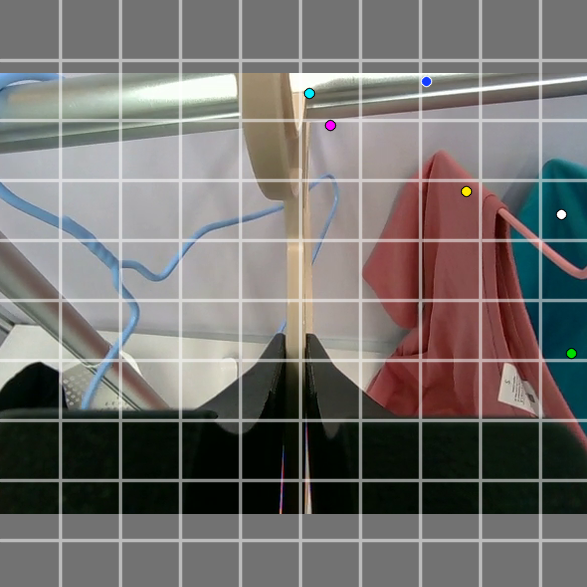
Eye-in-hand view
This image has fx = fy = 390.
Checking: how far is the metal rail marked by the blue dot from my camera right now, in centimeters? 11.0 cm
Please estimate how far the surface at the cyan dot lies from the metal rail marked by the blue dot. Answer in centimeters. 3.5 cm
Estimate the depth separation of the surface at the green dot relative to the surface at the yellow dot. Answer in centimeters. 7.9 cm
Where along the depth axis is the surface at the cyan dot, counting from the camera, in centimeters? 11.9 cm
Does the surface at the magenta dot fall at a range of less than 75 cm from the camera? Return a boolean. true
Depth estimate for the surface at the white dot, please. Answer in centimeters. 32.0 cm
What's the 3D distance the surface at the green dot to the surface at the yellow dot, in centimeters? 20.5 cm
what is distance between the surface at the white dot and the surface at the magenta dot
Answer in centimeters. 21.6 cm
